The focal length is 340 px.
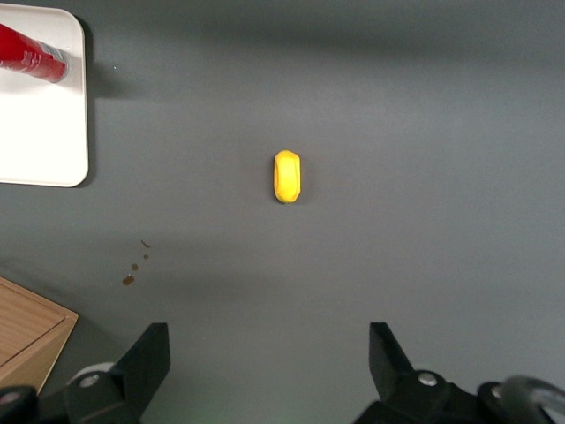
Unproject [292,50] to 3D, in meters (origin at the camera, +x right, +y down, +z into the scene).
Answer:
(0.009, -0.255, 0.534)

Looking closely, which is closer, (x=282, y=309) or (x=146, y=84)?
(x=146, y=84)

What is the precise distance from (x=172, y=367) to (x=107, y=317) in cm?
14.9

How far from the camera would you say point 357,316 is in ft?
2.03

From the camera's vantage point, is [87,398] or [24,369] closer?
[87,398]

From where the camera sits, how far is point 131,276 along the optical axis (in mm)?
590

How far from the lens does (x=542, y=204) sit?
1.950 ft

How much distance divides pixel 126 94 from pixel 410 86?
0.46 metres

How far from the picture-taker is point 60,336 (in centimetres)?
55.2

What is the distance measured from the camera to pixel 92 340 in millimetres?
608

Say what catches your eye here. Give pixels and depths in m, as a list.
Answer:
- tray (41, 133): 0.542 m
- bottle (31, 53): 0.448 m

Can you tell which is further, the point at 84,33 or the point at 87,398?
the point at 84,33

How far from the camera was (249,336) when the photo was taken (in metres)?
0.62

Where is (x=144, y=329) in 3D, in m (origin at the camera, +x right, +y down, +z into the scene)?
(-0.256, 0.210, 0.607)

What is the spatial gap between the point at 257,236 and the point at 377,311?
0.26m

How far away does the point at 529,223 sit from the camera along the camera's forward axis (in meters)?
0.60

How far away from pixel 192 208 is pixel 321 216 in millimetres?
218

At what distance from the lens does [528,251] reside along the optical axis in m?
0.61
